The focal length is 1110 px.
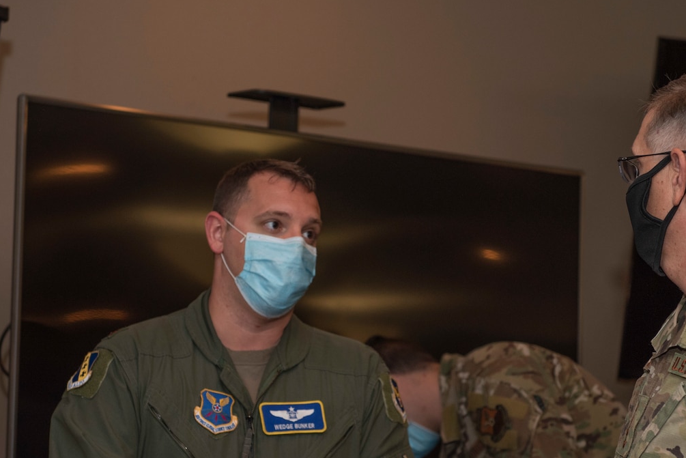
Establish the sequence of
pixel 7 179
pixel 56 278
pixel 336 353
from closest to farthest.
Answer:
1. pixel 336 353
2. pixel 56 278
3. pixel 7 179

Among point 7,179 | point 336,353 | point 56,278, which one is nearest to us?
point 336,353

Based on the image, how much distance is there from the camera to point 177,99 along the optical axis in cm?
359

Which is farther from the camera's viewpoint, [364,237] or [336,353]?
[364,237]

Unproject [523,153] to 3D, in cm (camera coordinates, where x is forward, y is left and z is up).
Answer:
(401, -65, 27)

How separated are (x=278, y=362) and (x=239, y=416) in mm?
144

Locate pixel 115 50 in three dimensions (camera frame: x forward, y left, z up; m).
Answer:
(3.53, 0.71, 0.56)

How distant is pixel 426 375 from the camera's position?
305cm

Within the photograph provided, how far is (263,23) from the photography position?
3726mm

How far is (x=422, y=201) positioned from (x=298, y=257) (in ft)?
3.89

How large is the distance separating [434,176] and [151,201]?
0.94 meters

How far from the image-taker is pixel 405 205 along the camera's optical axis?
11.3 feet

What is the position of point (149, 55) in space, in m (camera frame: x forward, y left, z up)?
(3.57, 0.61, 0.55)

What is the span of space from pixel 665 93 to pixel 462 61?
2.12m

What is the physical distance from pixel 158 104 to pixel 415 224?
35.4 inches

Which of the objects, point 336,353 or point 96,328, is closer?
point 336,353

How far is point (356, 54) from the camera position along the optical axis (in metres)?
3.84

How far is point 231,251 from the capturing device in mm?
2380

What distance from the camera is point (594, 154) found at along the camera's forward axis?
13.4 ft

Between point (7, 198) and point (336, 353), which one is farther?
point (7, 198)

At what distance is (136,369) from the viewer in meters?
2.18

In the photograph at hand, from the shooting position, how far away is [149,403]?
2144 mm

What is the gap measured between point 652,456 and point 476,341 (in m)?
1.89
